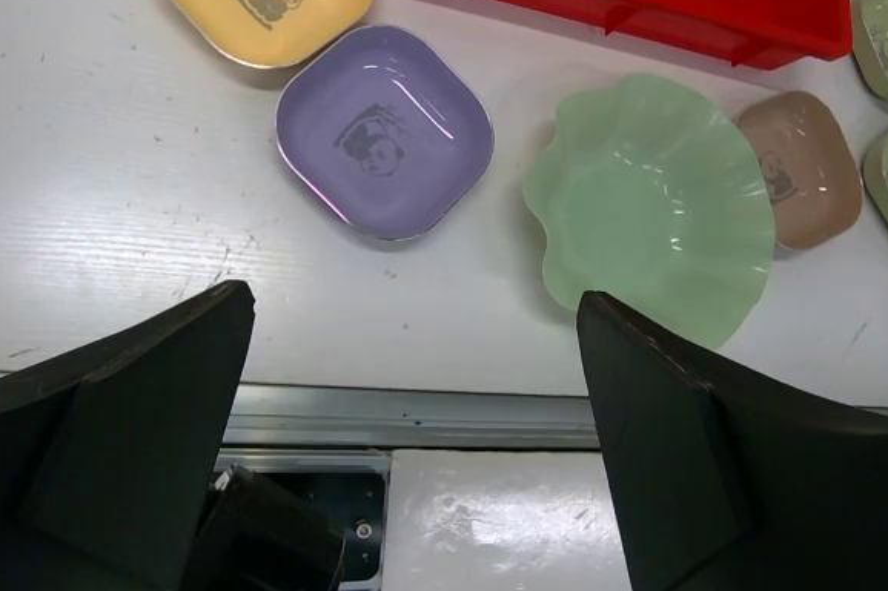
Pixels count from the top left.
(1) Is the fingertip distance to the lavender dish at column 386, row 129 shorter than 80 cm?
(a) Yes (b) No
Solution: (a)
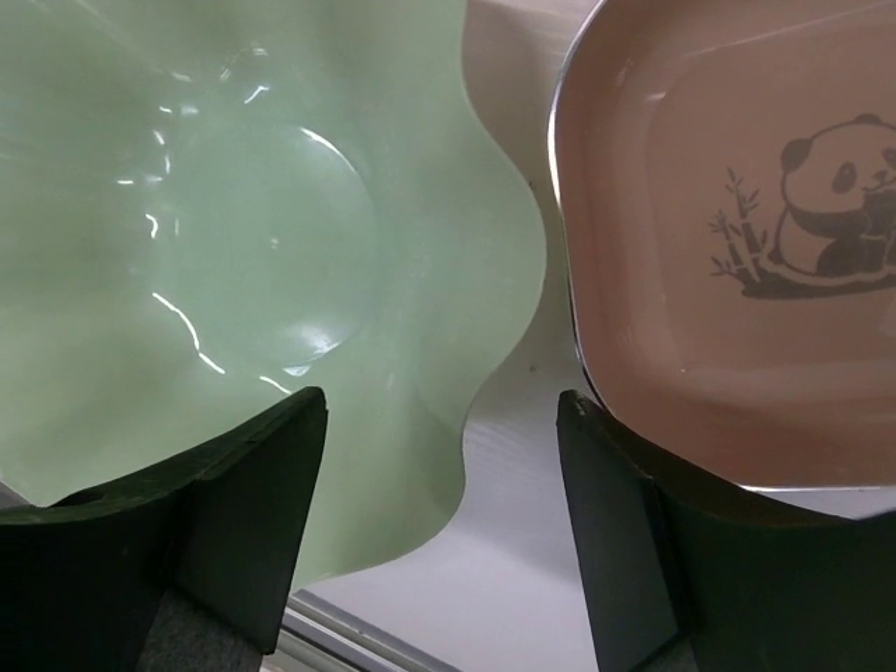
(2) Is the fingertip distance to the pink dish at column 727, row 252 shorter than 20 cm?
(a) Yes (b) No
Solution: (a)
